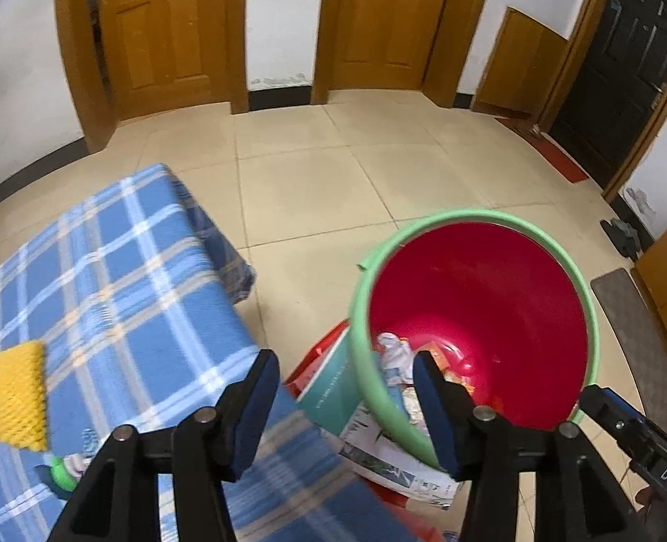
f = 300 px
Distance (the blue plaid tablecloth at <124, 298>, pixel <368, 130>) = 145 cm
depth at the blue plaid tablecloth at <124, 298> = 18 cm
pixel <106, 368> camera distance = 15 cm
sensor-to-pixel <115, 163> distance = 115 cm
real distance pixel <246, 123> to pixel <378, 207> = 85 cm
direct distance pixel <115, 163>–pixel <281, 439> = 160 cm
pixel <368, 130> z distance from camera = 139 cm
sensor-to-pixel <378, 207> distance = 106 cm
